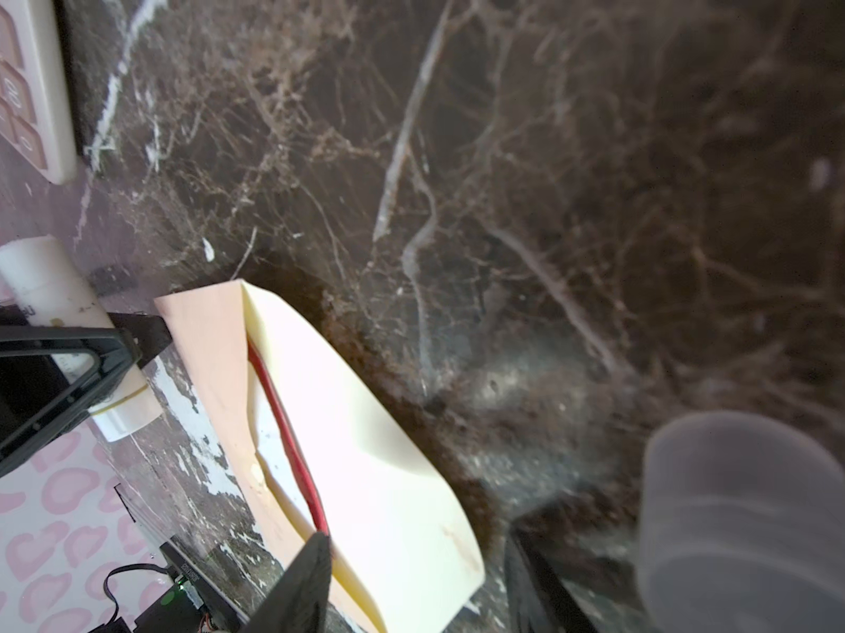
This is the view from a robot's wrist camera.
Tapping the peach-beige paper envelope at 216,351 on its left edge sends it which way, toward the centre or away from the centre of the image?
toward the centre

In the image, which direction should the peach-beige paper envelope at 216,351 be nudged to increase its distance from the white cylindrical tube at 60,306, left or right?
right

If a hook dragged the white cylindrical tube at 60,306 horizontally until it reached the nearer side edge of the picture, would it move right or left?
left

